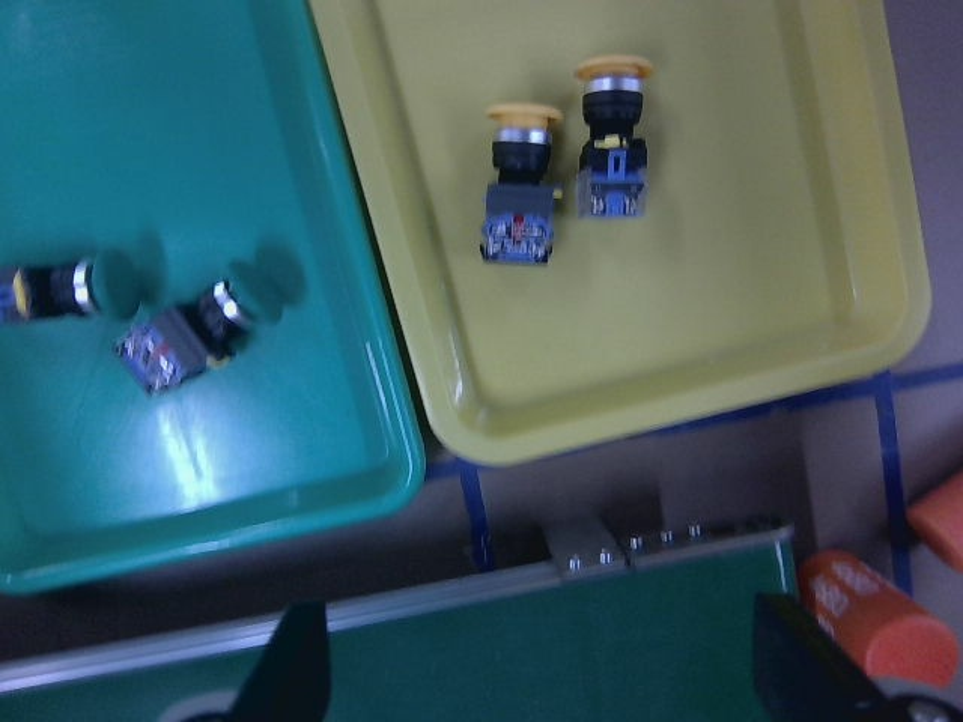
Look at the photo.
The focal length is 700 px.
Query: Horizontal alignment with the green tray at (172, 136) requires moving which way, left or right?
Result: left
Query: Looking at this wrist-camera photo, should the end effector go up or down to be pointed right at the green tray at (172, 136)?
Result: up
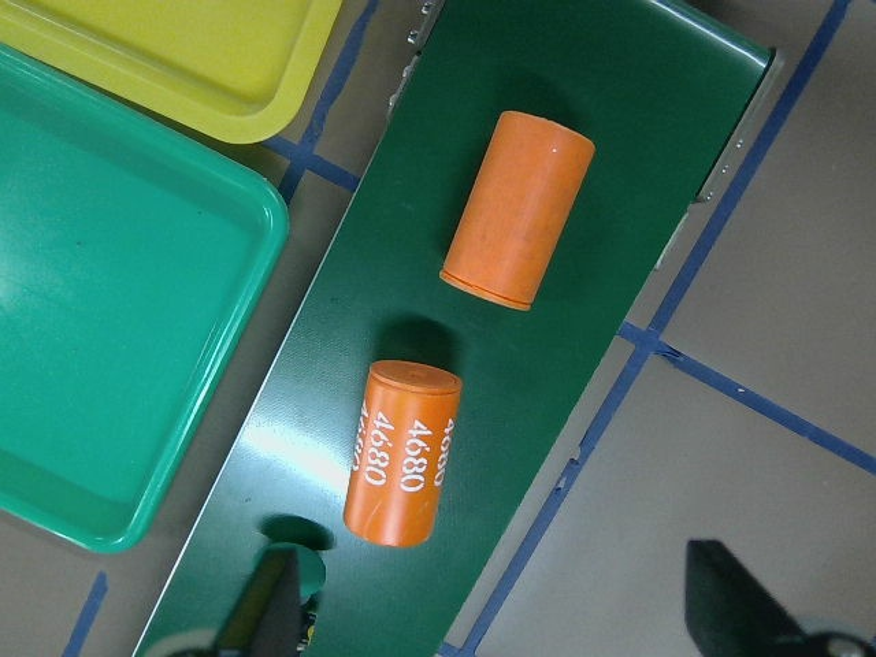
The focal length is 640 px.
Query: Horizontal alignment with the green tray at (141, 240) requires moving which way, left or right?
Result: left
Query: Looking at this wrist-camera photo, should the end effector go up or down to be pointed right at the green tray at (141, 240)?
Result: up
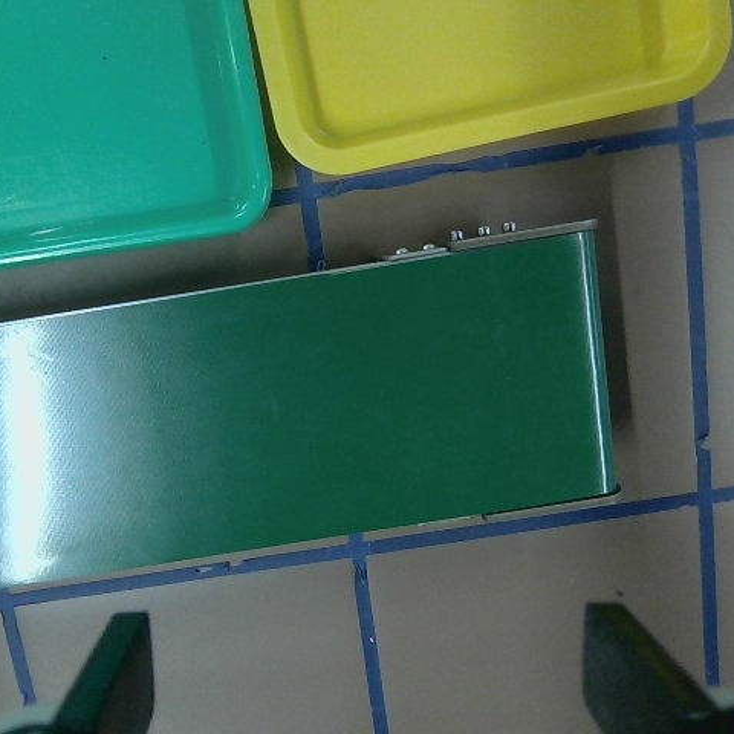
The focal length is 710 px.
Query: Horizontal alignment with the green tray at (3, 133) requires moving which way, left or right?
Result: left
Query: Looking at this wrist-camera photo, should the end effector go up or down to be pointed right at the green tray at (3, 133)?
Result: up
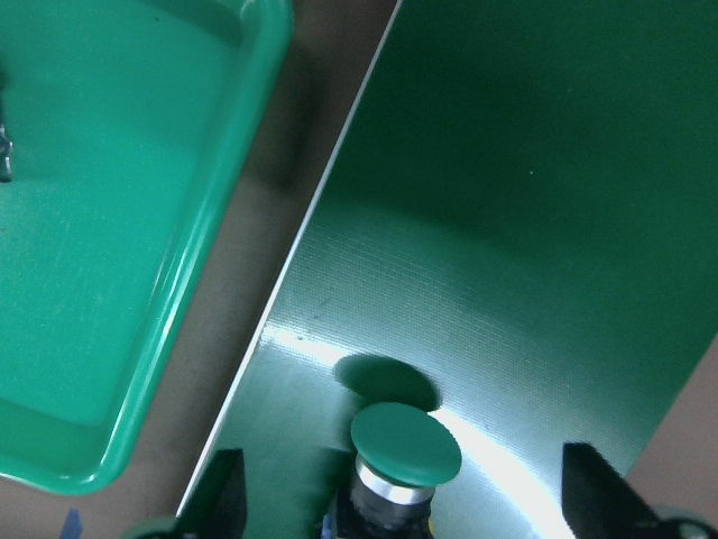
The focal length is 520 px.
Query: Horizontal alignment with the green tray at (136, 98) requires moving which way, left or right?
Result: left
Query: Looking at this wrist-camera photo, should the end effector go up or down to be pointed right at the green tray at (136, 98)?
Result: up
